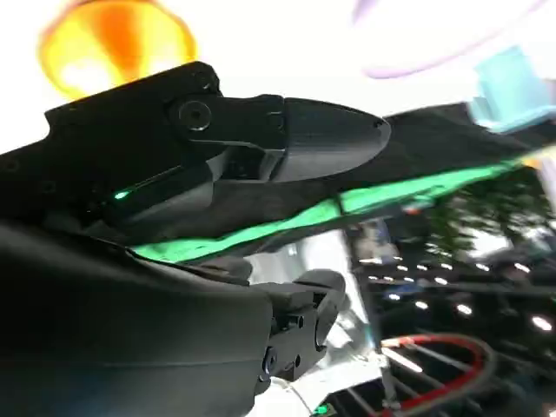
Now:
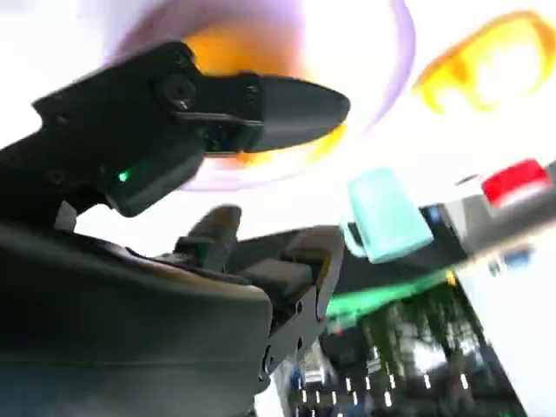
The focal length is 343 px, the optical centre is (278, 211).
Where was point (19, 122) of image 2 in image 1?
[296, 30]
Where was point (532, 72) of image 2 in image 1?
out of view
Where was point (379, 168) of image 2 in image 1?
[512, 47]
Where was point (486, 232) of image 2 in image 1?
out of view
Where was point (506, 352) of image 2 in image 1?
out of view
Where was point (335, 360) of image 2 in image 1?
[395, 245]
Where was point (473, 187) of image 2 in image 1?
out of view
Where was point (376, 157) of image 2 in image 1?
[515, 36]
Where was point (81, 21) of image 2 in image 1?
out of view
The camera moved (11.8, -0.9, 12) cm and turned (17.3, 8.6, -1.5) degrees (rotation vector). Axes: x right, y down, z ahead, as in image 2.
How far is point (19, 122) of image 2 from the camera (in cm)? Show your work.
Match in image 1: (296, 30)
Lens distortion: small
Corrected for the turn = (296, 30) rotated by (-17.3, -8.6, 1.5) degrees = (248, 147)
Disparity in x = 248 - 19 = 229 px
Pixels from centre = 248 - 278 = -30 px
Depth = (focal length × move right - pixels from centre × move ahead) / disparity = (343 × 11.8 - (-30) × 12) / 229 = (4047.4 - (-360)) / 229 = 4407.4 / 229 = 19.2 cm
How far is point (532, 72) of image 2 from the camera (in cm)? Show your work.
Match in image 1: out of view, so can't triangulate
Depth ≈ 22.7 cm
